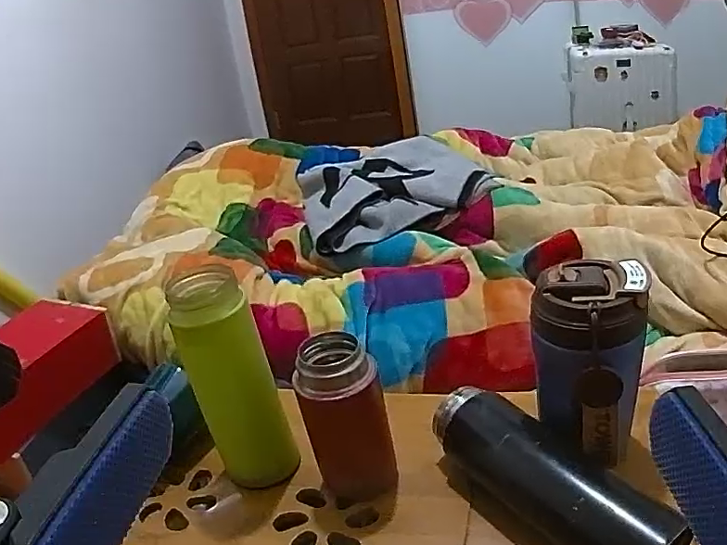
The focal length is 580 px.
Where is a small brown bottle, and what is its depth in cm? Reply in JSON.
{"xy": [337, 388], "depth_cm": 37.3}
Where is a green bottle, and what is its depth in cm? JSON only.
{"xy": [214, 330], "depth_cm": 37.7}
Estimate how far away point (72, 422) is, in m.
0.684
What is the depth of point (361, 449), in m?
0.392
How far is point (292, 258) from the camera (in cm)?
106.7
